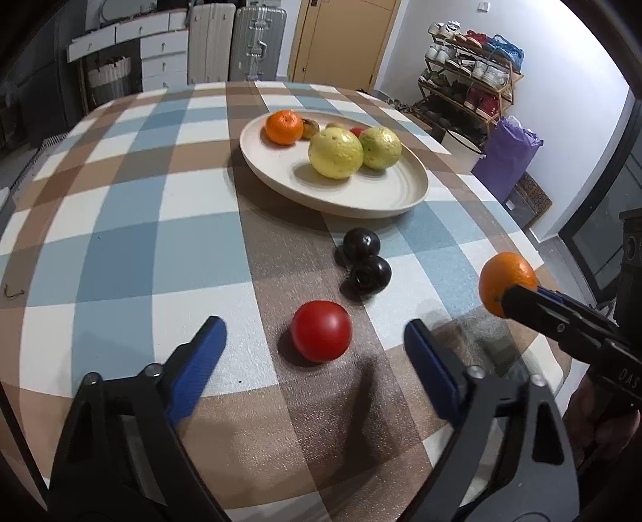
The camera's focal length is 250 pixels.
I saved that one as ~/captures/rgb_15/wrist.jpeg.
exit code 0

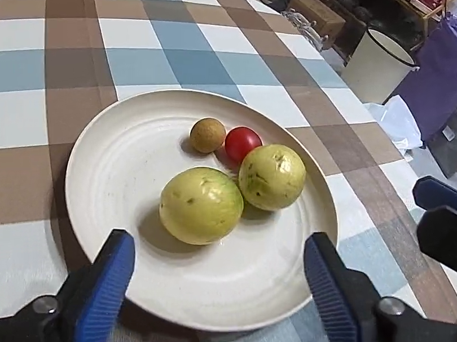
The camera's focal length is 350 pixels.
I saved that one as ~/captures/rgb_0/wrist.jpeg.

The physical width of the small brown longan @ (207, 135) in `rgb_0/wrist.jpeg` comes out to 1.1 in.
